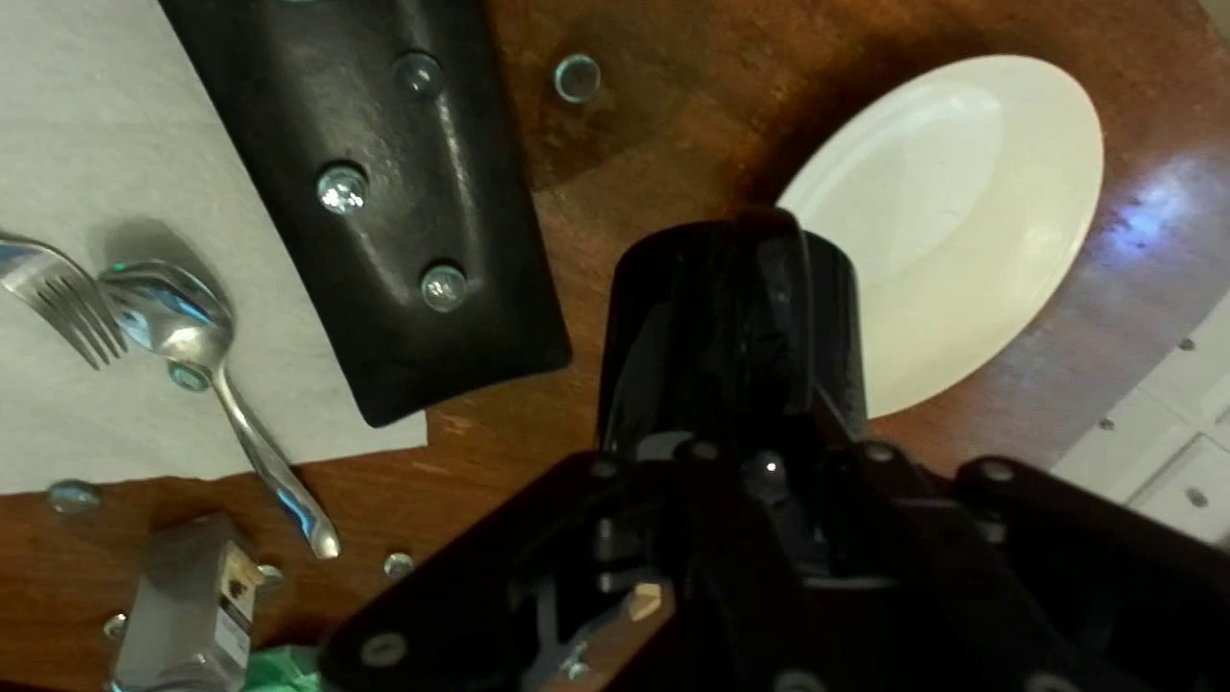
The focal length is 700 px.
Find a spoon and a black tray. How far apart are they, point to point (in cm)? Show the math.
Spoon: pixel (178, 322), depth ≈ 28.3 cm
Black tray: pixel (385, 240), depth ≈ 28.3 cm
Gap in the image plane ≈ 8.9 cm
Depth gap = 28.3 − 28.3 = 0.0 cm
Distance = √(gap in the image plane² + depth gap²) = √(8.9² + 0.0²) = 8.9 cm
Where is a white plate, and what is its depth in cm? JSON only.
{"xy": [947, 235], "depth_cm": 40.4}
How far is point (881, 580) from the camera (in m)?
0.101
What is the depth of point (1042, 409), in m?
0.565
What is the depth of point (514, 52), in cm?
28.3
